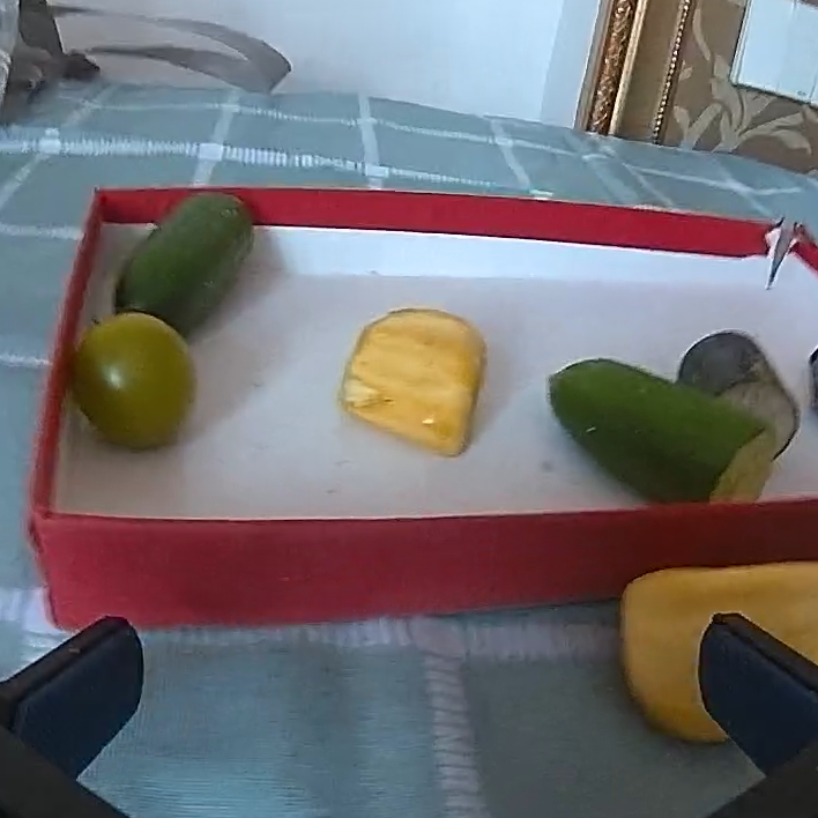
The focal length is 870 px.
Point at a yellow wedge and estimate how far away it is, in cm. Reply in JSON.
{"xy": [675, 632], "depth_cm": 17.6}
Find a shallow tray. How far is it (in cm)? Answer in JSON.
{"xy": [525, 563], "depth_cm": 19.2}
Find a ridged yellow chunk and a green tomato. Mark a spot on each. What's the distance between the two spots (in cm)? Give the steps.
Ridged yellow chunk: at (415, 398), depth ≈ 24.2 cm
Green tomato: at (132, 380), depth ≈ 21.3 cm
Difference in the image plane ≈ 7.3 cm
Depth difference = 24.2 - 21.3 = 2.9 cm
Straight-line distance = √(difference in the image plane² + depth difference²) = √(7.3² + 2.9²) = 7.9 cm
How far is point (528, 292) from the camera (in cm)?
35.1
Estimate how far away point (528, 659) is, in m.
0.196
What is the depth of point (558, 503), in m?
0.241
